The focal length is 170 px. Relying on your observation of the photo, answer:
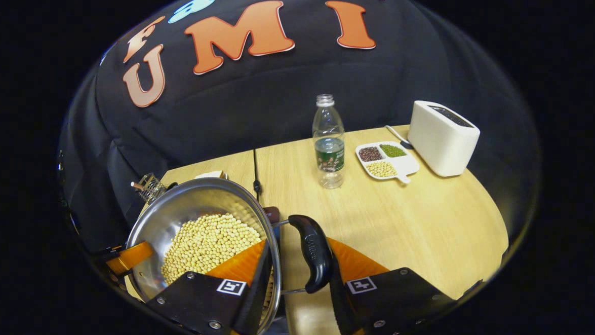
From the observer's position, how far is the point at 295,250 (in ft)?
0.786

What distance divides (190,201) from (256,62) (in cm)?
45.3

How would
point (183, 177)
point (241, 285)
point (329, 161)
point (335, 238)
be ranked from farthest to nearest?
point (183, 177)
point (329, 161)
point (335, 238)
point (241, 285)

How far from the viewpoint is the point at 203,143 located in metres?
0.538

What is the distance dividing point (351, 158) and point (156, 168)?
0.859 m

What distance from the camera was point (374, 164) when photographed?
36.5cm

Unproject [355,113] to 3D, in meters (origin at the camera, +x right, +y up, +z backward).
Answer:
(0.212, 0.223, -0.531)

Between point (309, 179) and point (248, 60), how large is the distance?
1.422 feet

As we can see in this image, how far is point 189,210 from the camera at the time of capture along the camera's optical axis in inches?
8.22

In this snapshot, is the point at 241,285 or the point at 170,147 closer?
the point at 241,285

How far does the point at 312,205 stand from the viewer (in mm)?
317

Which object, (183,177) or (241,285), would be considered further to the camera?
(183,177)

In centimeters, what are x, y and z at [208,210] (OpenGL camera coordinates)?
(-13.6, -7.4, -21.4)

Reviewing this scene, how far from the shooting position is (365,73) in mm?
425

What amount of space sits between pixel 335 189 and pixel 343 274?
273 millimetres

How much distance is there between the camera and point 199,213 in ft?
0.702

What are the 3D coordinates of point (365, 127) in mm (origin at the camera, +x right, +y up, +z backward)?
(268, 178, -574)

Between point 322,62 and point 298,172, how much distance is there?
1.286 feet

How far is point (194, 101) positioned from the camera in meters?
0.415

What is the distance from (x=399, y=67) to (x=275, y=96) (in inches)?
19.09

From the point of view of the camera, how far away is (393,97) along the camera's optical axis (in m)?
0.485

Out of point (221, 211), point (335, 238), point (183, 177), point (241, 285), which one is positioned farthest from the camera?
point (183, 177)

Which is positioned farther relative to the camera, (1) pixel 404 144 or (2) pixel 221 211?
(1) pixel 404 144
